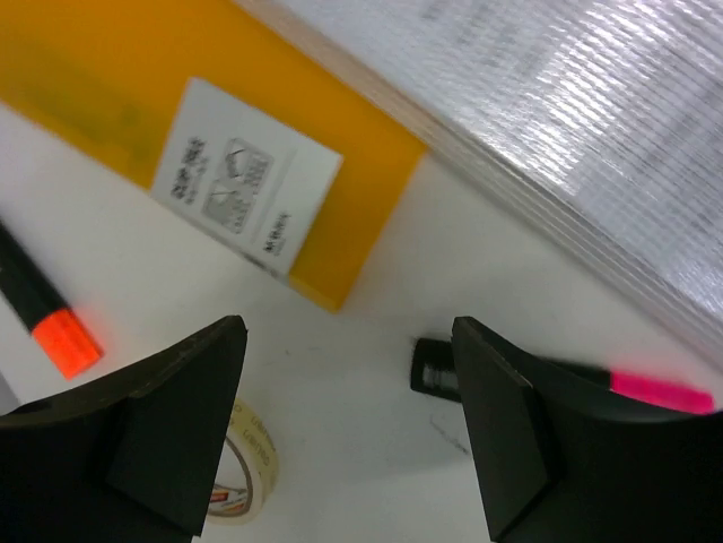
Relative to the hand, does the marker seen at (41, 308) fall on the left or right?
left
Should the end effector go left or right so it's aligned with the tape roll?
left
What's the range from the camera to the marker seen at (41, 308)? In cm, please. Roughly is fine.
23
